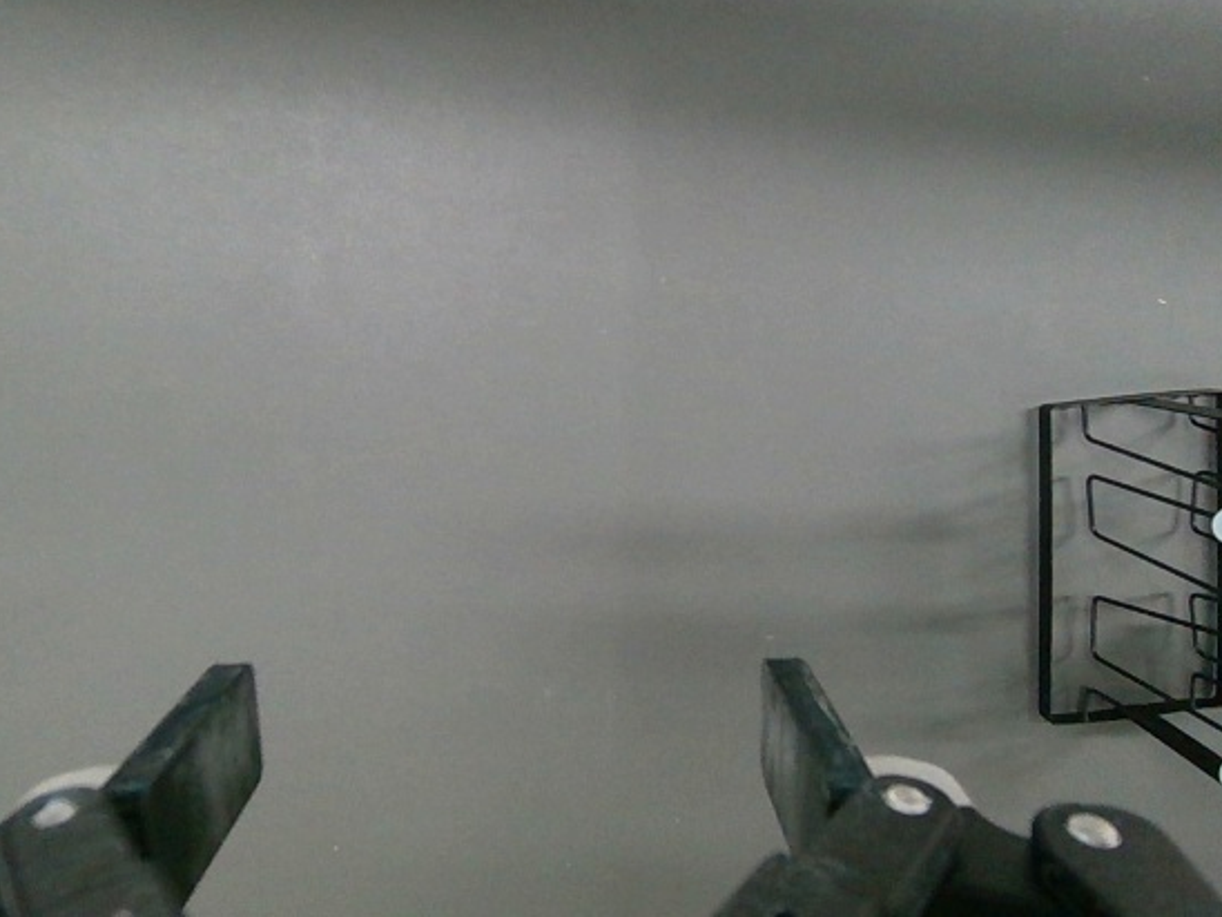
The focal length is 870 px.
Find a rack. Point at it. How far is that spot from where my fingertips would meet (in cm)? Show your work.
Where the fingertips would meet: at (512, 718), depth ≈ 16.4 cm
Rack: at (1142, 592), depth ≈ 60.3 cm
Ahead = object depth − fingertip depth = 60.3 − 16.4 = 43.9 cm
Right of the fingertips ≈ 41.6 cm
Down from the fingertips ≈ 7.9 cm
Total distance = √(ahead² + right² + down²) = √(43.9² + 41.6² + 7.9²) = 61.0 cm
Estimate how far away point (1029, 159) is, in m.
0.578
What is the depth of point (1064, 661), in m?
0.605
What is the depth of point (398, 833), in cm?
59.8
